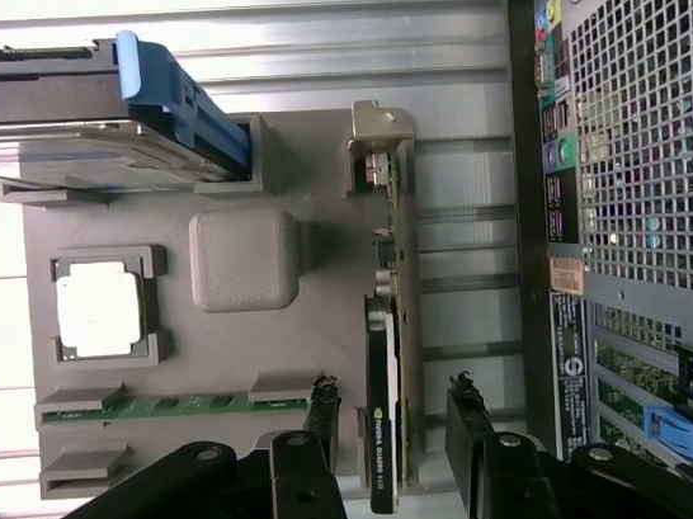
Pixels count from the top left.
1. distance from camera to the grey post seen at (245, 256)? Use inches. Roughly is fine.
5 inches
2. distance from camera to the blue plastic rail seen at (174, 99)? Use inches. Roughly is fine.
5 inches
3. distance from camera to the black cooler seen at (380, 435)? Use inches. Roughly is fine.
8 inches
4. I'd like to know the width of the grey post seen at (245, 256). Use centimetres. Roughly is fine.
3 centimetres
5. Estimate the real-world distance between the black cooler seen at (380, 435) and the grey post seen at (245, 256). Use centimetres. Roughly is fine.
11 centimetres
